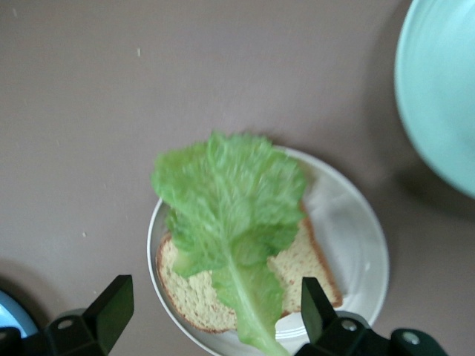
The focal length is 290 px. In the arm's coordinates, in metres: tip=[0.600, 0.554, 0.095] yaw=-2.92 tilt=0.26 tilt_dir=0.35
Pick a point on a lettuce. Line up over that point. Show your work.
Lettuce: pixel (231, 189)
Going straight down, the gripper lands at: (242, 248)
Offset right in the image ≈ -0.009 m
Offset up in the image ≈ 0.044 m
Image right, in the arm's axes = (cos(yaw), sin(yaw)) = (cos(-2.92), sin(-2.92)) = (-0.976, -0.220)
Image up, in the arm's axes = (-sin(yaw), cos(yaw)) = (0.220, -0.976)
Move = offset right · image right + offset up · image up = -0.009 · (-0.976, -0.220) + 0.044 · (0.220, -0.976) = (0.018, -0.041) m
Target = tip + move = (0.600, 0.554) + (0.018, -0.041) = (0.618, 0.513) m
Distance to move = √(0.018² + (-0.041)²) = 0.045 m
Already lined up (within 0.02 m)? 0.045 ≥ 0.02, so no
